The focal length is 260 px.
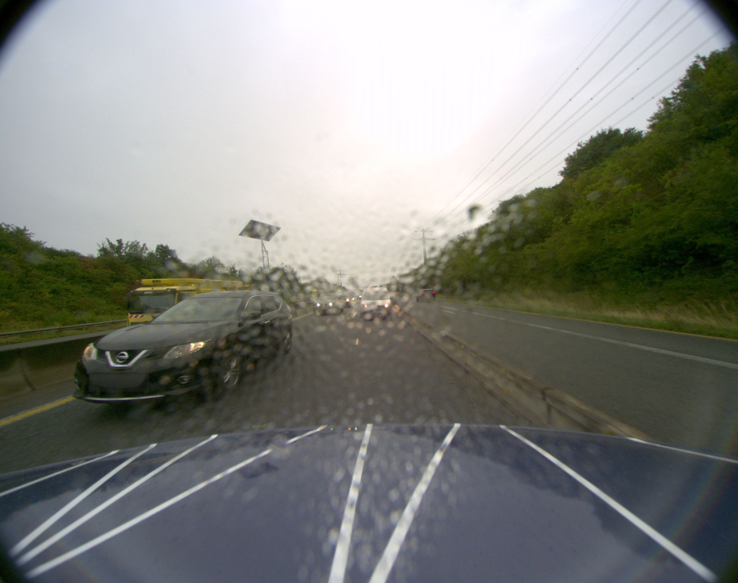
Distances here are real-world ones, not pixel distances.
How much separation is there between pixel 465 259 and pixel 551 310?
85.7 ft

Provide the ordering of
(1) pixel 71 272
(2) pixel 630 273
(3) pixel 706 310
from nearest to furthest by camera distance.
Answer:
(3) pixel 706 310 < (2) pixel 630 273 < (1) pixel 71 272

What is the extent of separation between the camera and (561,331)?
359 inches

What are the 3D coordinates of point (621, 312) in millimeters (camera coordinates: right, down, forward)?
(11418, 842, 11763)

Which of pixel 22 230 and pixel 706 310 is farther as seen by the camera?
pixel 22 230

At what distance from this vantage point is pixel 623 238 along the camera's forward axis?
12.3 m

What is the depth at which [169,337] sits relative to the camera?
12.9 feet

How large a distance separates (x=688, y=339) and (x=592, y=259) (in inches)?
368

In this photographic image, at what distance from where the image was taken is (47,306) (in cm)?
2364

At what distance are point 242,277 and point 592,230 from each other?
67.0m

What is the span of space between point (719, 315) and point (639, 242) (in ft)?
14.2

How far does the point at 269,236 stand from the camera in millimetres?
19253

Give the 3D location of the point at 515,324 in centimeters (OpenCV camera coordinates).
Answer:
(611, 128, 1095)

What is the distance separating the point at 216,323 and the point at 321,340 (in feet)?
12.9

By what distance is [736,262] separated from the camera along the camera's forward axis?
9498mm

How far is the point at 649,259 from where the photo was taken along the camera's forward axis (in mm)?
12161

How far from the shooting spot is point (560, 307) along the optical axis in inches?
594

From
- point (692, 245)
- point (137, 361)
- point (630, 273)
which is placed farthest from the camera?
point (630, 273)

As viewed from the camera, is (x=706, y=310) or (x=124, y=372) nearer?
(x=124, y=372)

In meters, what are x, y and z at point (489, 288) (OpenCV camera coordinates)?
(12.77, -0.67, 27.71)

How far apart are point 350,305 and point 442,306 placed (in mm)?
9295

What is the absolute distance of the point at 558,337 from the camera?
821 cm

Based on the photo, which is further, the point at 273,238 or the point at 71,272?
the point at 71,272
